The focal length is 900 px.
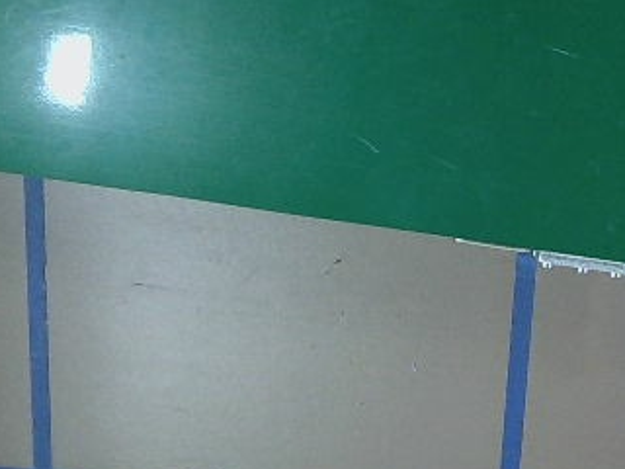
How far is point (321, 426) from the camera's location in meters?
0.482

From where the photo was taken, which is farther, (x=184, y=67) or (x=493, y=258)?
(x=493, y=258)

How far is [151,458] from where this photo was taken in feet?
1.655

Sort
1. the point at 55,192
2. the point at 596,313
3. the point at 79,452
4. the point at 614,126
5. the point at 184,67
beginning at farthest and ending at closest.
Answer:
the point at 79,452 → the point at 55,192 → the point at 596,313 → the point at 184,67 → the point at 614,126

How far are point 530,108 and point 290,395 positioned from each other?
0.210m

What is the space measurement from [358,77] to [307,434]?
21.0 centimetres

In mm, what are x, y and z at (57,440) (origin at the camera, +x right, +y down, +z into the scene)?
(-132, 107, 511)

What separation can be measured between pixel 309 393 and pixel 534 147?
19.2 centimetres

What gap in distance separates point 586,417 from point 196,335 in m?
0.203

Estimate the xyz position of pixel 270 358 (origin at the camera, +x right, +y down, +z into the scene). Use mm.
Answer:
(-20, 63, 476)

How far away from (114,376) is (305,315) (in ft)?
0.350

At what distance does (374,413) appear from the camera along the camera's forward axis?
0.474 meters

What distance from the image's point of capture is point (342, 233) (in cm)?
45.0

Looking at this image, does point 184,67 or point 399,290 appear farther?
point 399,290

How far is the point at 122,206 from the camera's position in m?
0.467

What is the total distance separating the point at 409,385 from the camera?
0.466 meters

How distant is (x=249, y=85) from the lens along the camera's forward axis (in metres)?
0.366

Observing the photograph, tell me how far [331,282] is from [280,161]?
10.4 centimetres

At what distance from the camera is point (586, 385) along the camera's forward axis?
0.449 meters

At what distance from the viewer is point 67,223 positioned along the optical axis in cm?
47.5

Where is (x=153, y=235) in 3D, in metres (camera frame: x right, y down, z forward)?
(-0.078, 0.000, 0.468)

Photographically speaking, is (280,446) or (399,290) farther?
(280,446)

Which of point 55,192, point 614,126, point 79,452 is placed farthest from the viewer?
point 79,452
